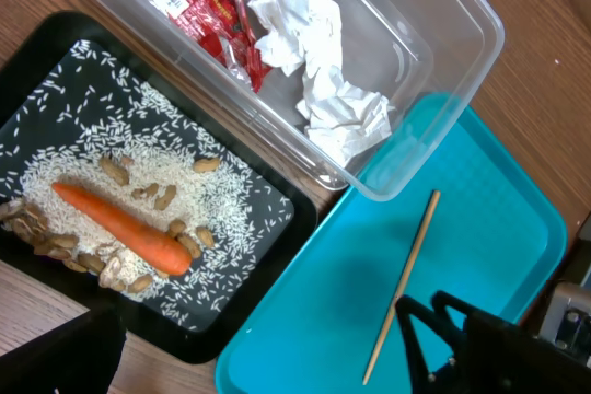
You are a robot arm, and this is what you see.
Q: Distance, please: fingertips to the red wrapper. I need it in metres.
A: approx. 0.284m
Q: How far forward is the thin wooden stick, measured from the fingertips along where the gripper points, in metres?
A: approx. 0.260m
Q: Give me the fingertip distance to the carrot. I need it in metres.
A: approx. 0.252m
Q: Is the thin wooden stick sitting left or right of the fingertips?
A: right
